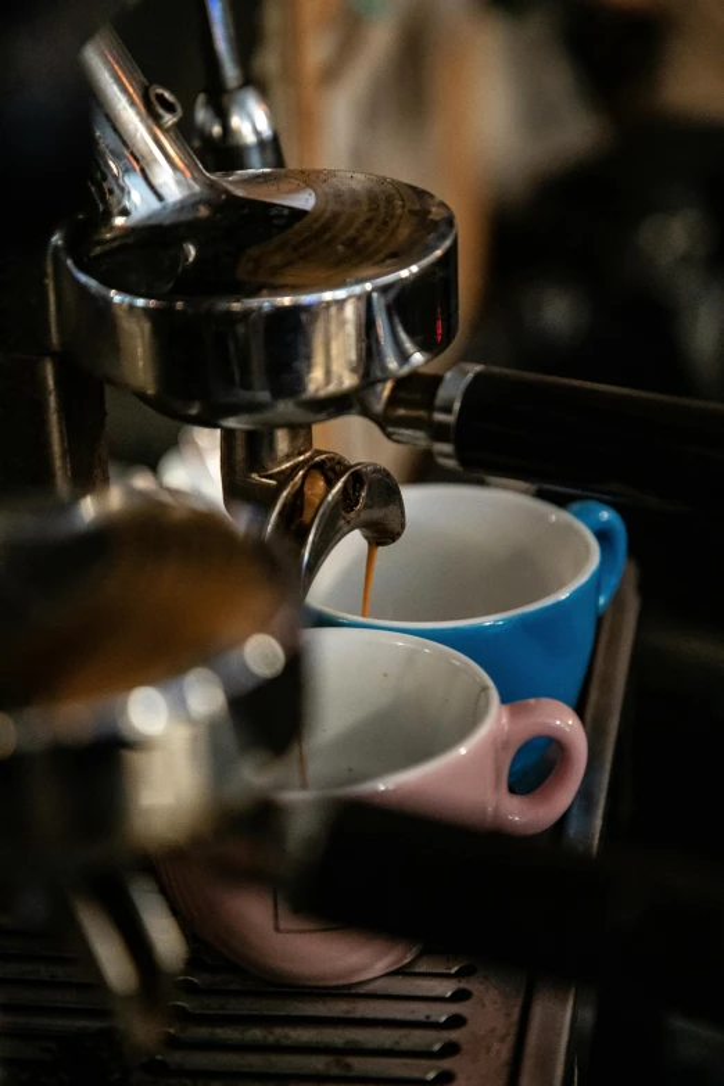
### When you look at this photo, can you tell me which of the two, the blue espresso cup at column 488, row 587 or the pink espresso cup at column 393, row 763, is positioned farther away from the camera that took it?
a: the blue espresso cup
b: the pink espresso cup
a

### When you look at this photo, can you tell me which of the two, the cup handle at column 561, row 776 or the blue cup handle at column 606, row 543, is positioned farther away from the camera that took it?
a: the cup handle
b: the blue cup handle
b

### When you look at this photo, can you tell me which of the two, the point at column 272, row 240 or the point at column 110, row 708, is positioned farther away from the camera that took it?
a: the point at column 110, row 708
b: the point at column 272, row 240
b

